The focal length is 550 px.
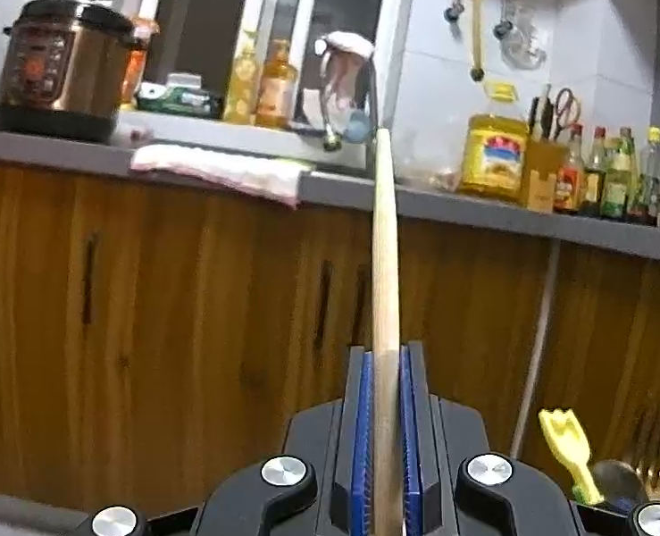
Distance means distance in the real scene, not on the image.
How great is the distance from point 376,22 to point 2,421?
1470 millimetres

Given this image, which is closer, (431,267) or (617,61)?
(431,267)

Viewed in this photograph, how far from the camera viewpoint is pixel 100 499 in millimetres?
941

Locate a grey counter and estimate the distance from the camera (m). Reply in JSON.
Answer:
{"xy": [477, 210], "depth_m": 0.933}

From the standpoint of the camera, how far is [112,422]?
0.914 metres

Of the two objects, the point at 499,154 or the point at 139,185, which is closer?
the point at 139,185

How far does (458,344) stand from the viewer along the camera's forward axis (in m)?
0.994

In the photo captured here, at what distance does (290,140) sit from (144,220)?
0.662 m

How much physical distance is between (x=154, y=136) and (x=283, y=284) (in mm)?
660

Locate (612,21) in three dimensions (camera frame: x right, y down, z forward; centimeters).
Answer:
(76.0, -66.9, 125.0)

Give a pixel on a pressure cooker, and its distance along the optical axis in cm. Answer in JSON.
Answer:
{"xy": [68, 69], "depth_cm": 87.9}

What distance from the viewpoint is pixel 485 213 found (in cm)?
93.7

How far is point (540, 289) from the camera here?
3.301ft

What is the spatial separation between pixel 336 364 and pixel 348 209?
0.271 m

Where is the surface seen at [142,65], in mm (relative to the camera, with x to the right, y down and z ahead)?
(-540, -556, 1415)

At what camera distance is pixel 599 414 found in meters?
0.806

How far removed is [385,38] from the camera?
5.101ft

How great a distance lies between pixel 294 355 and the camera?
0.945 meters

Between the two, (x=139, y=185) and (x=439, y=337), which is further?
(x=439, y=337)

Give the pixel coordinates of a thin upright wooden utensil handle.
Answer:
(385, 237)
